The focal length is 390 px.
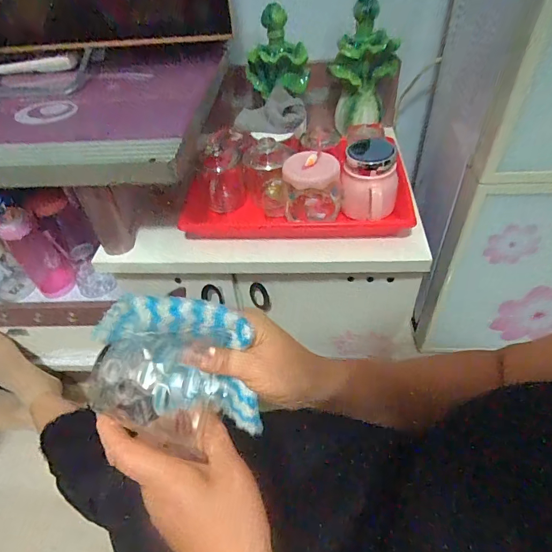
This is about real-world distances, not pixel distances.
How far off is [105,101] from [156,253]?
403 millimetres

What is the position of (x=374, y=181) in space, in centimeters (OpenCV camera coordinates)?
(15.0, -14.2, 58.5)

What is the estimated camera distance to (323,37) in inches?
29.85

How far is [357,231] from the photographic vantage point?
1.971 ft

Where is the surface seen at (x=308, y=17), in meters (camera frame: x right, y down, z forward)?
(0.058, -0.458, 0.688)

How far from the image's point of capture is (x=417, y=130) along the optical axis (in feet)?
2.942

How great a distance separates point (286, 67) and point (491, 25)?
38.3 centimetres

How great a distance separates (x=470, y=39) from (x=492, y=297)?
495mm

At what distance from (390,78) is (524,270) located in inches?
18.02

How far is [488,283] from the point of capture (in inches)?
29.14

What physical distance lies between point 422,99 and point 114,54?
623mm

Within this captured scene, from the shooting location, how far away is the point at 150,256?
62.2 cm

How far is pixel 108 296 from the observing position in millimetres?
788

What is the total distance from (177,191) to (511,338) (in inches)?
29.78

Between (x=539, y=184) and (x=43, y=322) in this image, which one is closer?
(x=539, y=184)

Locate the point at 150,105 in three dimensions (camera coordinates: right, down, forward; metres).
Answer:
(-0.266, -0.361, 0.824)

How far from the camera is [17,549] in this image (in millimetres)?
772

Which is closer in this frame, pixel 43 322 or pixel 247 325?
pixel 247 325

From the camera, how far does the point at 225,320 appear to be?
0.911ft

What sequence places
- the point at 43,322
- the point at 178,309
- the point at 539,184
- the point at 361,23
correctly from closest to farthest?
the point at 178,309 < the point at 539,184 < the point at 361,23 < the point at 43,322

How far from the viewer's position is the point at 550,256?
2.232ft

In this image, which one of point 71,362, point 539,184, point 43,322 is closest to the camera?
point 539,184
